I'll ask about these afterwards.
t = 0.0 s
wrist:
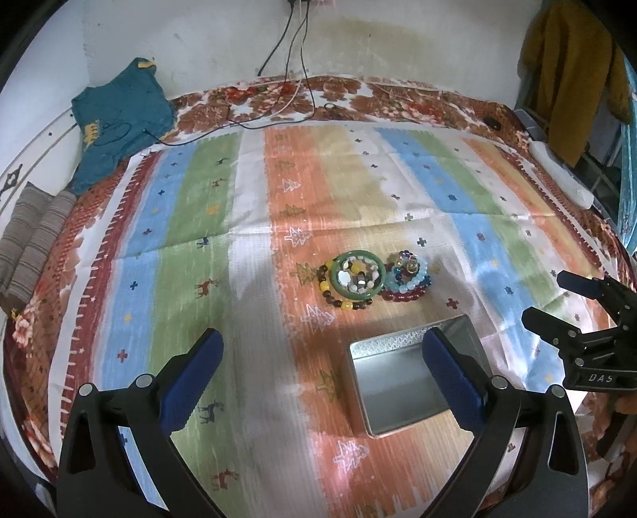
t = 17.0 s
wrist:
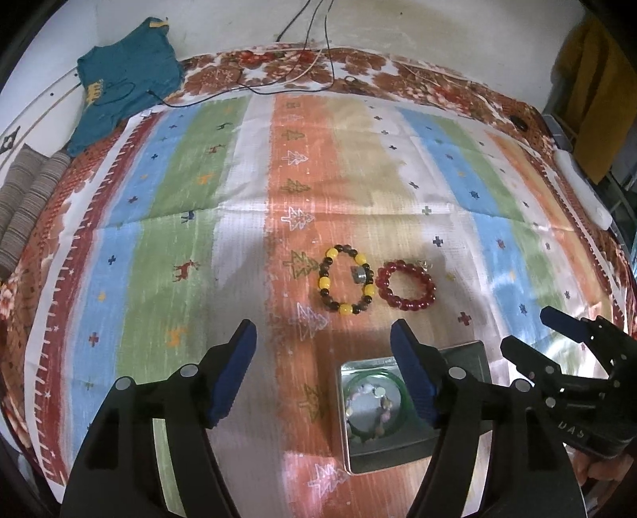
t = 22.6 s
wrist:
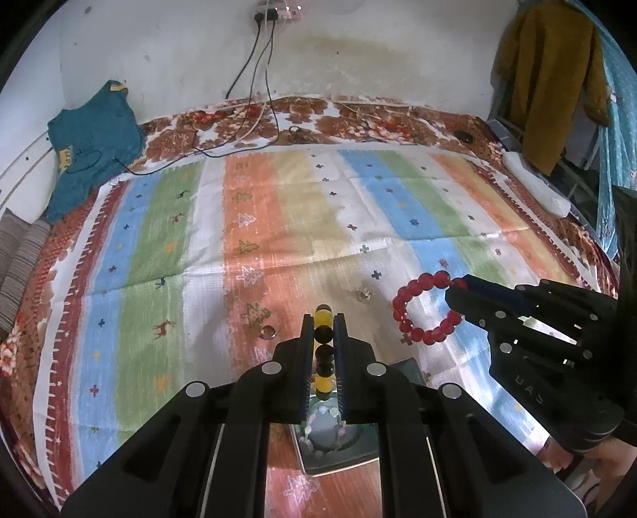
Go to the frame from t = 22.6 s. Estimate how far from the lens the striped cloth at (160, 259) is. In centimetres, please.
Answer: Approximately 35.4 centimeters
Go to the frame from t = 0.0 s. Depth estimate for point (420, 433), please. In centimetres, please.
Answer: Approximately 20.4 centimeters
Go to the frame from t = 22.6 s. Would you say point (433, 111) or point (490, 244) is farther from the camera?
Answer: Point (433, 111)
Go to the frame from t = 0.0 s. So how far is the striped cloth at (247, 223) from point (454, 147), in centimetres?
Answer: Approximately 66.4 centimeters
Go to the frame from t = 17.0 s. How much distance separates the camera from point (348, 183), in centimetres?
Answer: Approximately 35.6 centimeters
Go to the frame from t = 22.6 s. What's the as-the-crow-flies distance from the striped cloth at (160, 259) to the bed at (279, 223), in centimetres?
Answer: Approximately 22.7 centimeters
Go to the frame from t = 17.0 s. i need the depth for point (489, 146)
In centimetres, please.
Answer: Approximately 53.2 centimeters
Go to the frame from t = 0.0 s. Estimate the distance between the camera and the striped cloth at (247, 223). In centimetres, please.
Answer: Approximately 37.3 centimeters
